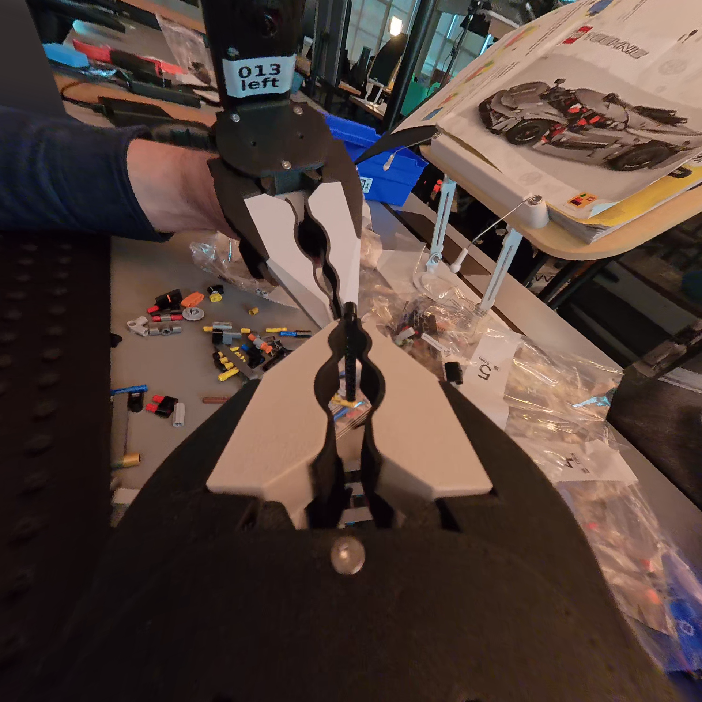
If I'm looking through this camera, how far away is the instruction booklet at 588,114? I need it in centimetres. Reply in plain English.
Answer: In camera coordinates, the instruction booklet at 588,114 has a depth of 29.7 centimetres.
If I'm looking through this camera, how far away is the spot at pixel 314,435? I need it in centimetres. Reply in plain English.
Answer: In camera coordinates, the spot at pixel 314,435 has a depth of 7.5 centimetres.
If I'm looking through this camera, how far away is the rod at 350,360? I need it in centimetres. Reply in plain English.
Answer: In camera coordinates, the rod at 350,360 has a depth of 13.8 centimetres.
If I'm looking through this camera, how far away is the spot at pixel 7,626? I need it in centimetres. Reply in plain English.
Answer: In camera coordinates, the spot at pixel 7,626 has a depth of 11.7 centimetres.
If I'm looking through this camera, how far away is the spot at pixel 157,329? I need it in centimetres. Reply in plain English.
Answer: In camera coordinates, the spot at pixel 157,329 has a depth of 25.4 centimetres.
